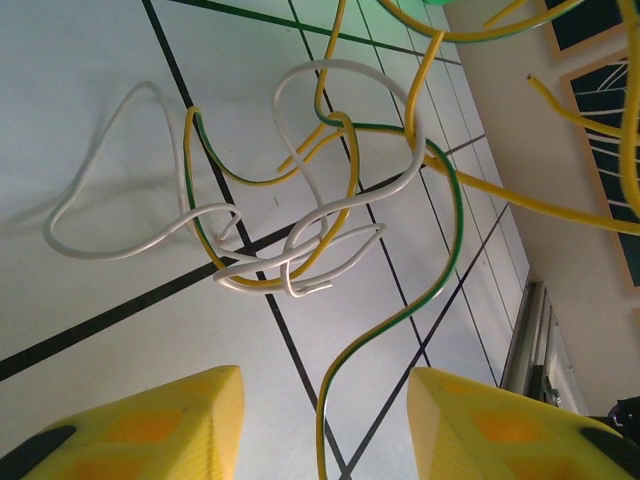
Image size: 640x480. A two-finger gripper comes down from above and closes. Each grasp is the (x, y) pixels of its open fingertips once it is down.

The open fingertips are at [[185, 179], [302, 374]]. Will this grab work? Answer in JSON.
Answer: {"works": true}

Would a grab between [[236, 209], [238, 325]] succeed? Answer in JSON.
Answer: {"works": true}

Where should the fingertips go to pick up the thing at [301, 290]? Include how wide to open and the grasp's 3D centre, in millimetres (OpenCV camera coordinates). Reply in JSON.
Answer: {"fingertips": [[272, 329], [284, 243]], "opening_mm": 32, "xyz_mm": [-14, 14, 138]}

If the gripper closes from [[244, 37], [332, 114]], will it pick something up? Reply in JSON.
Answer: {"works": false, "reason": "slips"}

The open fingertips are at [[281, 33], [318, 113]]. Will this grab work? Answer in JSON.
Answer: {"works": false, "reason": "blocked"}

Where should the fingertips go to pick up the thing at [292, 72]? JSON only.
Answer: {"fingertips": [[253, 78], [320, 73]]}

